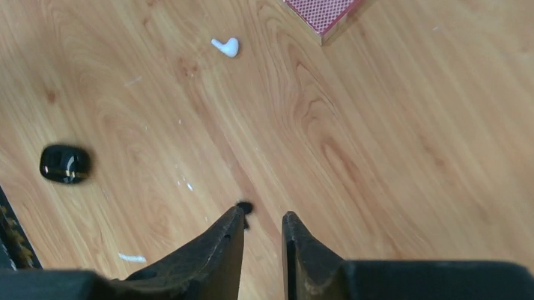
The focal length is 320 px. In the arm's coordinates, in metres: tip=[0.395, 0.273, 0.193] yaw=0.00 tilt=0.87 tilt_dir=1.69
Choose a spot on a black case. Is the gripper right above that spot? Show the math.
Black case: pixel (64, 164)
Where the gripper would land: (295, 190)
Offset right in the image ≈ -0.248 m
Offset up in the image ≈ 0.030 m
Image right, in the arm's axes = (cos(yaw), sin(yaw)) = (cos(0.00), sin(0.00)) = (1.000, 0.000)
Image up, in the arm's axes = (-sin(yaw), cos(yaw)) = (0.000, 1.000)
Move = offset right × image right + offset up × image up = -0.248 × (1.000, 0.000) + 0.030 × (0.000, 1.000) = (-0.248, 0.030) m
Target = tip + move = (0.395, 0.273) + (-0.248, 0.030) = (0.147, 0.303) m
Distance to move = √((-0.248)² + 0.030²) = 0.250 m
Lined up (within 0.02 m)? 0.250 ≥ 0.02, so no
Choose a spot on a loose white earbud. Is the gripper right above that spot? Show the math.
Loose white earbud: pixel (225, 46)
Where the gripper would land: (295, 190)
Offset right in the image ≈ -0.071 m
Offset up in the image ≈ 0.148 m
Image right, in the arm's axes = (cos(yaw), sin(yaw)) = (cos(0.00), sin(0.00)) = (1.000, 0.000)
Image up, in the arm's axes = (-sin(yaw), cos(yaw)) = (0.000, 1.000)
Move = offset right × image right + offset up × image up = -0.071 × (1.000, 0.000) + 0.148 × (0.000, 1.000) = (-0.071, 0.148) m
Target = tip + move = (0.395, 0.273) + (-0.071, 0.148) = (0.324, 0.421) m
Distance to move = √((-0.071)² + 0.148²) = 0.164 m
Lined up (within 0.02 m)? 0.164 ≥ 0.02, so no
